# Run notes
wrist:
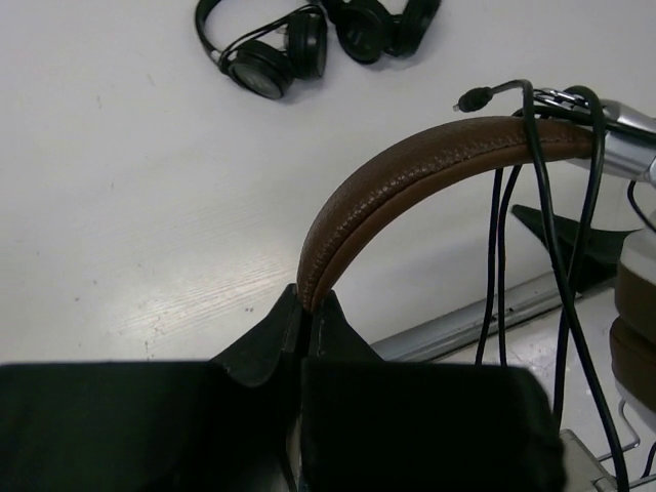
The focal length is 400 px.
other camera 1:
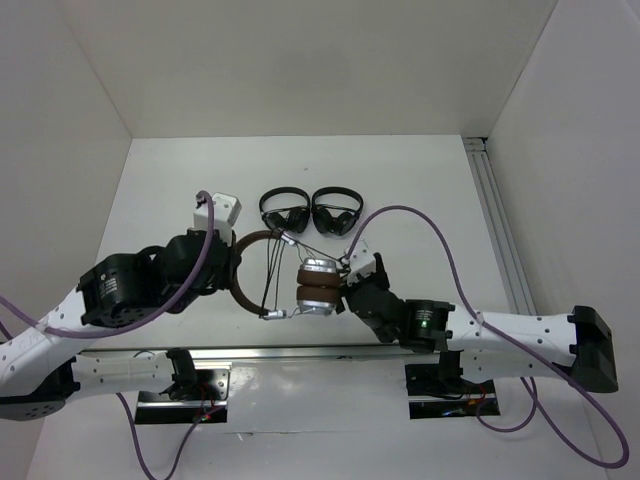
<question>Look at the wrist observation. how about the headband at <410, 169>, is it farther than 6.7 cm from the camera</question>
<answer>yes</answer>
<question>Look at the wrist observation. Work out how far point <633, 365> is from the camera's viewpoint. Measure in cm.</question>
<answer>15.7 cm</answer>
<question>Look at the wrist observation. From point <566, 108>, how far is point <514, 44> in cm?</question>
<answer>48.3 cm</answer>
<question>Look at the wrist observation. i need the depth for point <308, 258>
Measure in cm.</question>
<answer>11.5 cm</answer>
